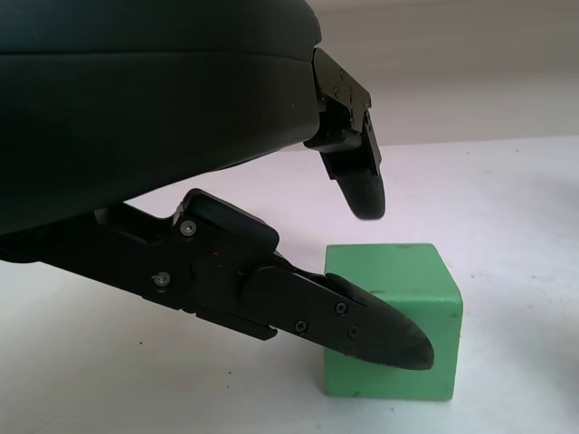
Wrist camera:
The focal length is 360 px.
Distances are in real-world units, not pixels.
The segment joining the spot at pixel [197, 382] and the spot at pixel [345, 410] has a length of six centimetres.
Of the spot at pixel [32, 417] and the spot at pixel [545, 45], the more remote from the camera is the spot at pixel [545, 45].
As for the spot at pixel [345, 410] and the spot at pixel [559, 114], the farther away is the spot at pixel [559, 114].
The estimated distance from the spot at pixel [302, 395] to the spot at pixel [536, 246] is sixteen centimetres.
The depth at the spot at pixel [197, 382] is fifteen centimetres.
The spot at pixel [536, 246] has a depth from the camera of twenty-one centimetres.
The depth at the spot at pixel [302, 395] is fourteen centimetres.
